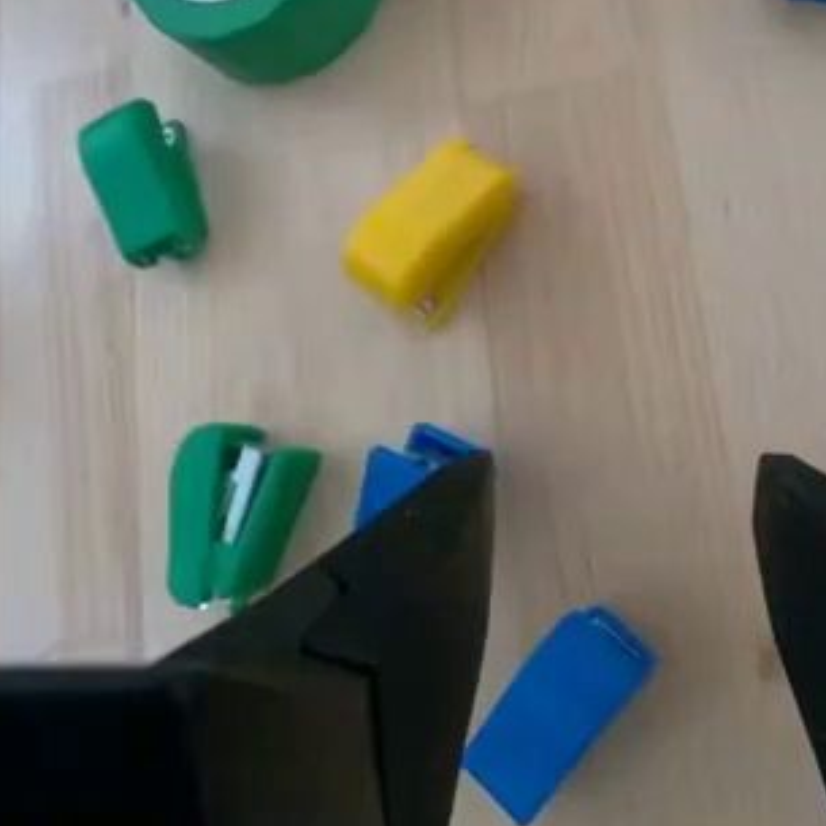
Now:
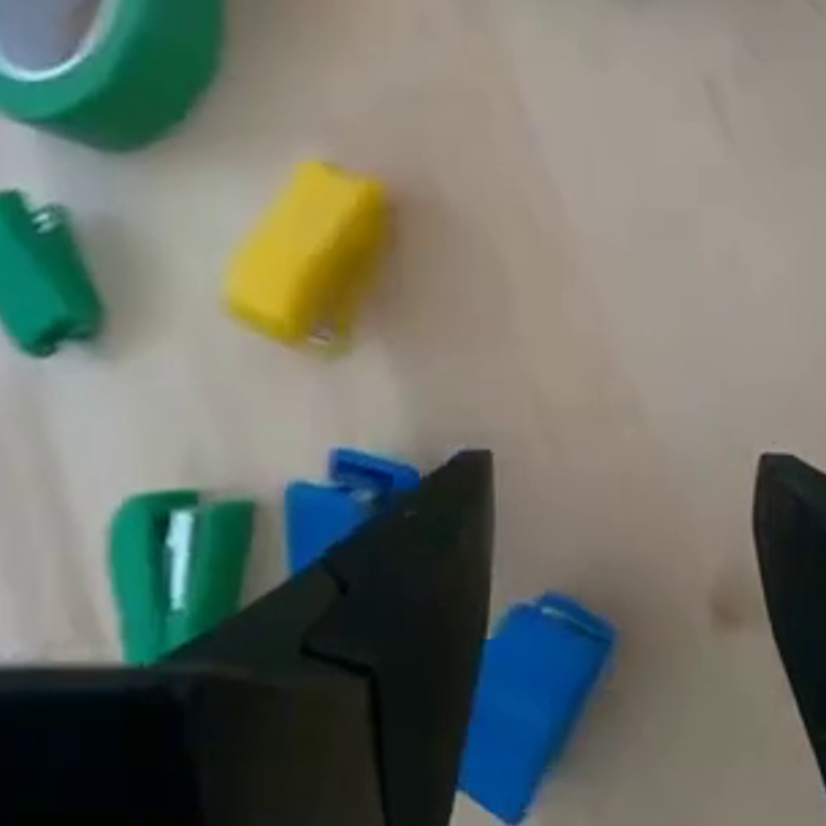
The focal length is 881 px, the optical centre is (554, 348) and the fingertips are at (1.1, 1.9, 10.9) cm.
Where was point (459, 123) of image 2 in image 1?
[603, 131]
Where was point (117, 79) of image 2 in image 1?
[273, 17]
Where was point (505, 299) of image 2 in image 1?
[614, 309]
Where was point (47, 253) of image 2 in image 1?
[168, 167]
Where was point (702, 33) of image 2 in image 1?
out of view
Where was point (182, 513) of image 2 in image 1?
[253, 450]
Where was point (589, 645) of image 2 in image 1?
[630, 665]
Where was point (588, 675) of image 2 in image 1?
[624, 694]
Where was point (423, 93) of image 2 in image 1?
[574, 95]
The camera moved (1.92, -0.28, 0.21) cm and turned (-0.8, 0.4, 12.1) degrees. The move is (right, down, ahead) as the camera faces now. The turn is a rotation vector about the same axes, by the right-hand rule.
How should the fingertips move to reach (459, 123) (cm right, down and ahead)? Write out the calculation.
Match in image 1: (603, 131)
Lens distortion: small
Without the rotation = (603, 131) rotated by (0.8, -0.4, -12.1) degrees = (549, 113)
Parallax in x = 549 − 459 = 90 px
Pixels from centre = 549 − 554 = -5 px
Depth = (focal length × move right − pixels from centre × move ahead) / parallax = (881 × 1.92 − (-5) × 0.21) / 90 = (1691.52 − (-1.05)) / 90 = 1692.57 / 90 = 18.8 cm
Right of the camera = (x − centre x) × depth / focal length = (459 − 554) × 18.8 / 881 = -2.0 cm
Down from the camera = (y − centre y) × depth / focal length = (123 − 348) × 18.8 / 881 = -4.8 cm
Offset = (right, down, depth) − fingertips = (-2.0, -4.8, 18.8) − (1.1, 1.9, 10.9) = (-3.1, -6.7, 7.9) cm
If I closed now, would that point be between the fingertips? no
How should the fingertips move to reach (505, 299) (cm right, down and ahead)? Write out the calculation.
Match in image 1: (614, 309)
Lens distortion: small
Without the rotation = (614, 309) rotated by (0.8, -0.4, -12.1) degrees = (597, 286)
Parallax in x = 597 − 505 = 92 px
Pixels from centre = 597 − 554 = 43 px
Depth = (focal length × move right − pixels from centre × move ahead) / parallax = (881 × 1.92 − 43 × 0.21) / 92 = (1691.52 − 9.03) / 92 = 1682.49 / 92 = 18.3 cm
Right of the camera = (x − centre x) × depth / focal length = (505 − 554) × 18.3 / 881 = -1.0 cm
Down from the camera = (y − centre y) × depth / focal length = (299 − 348) × 18.3 / 881 = -1.0 cm
Offset = (right, down, depth) − fingertips = (-1.0, -1.0, 18.3) − (1.1, 1.9, 10.9) = (-2.1, -2.9, 7.4) cm
If I closed now, would that point be between the fingertips? no
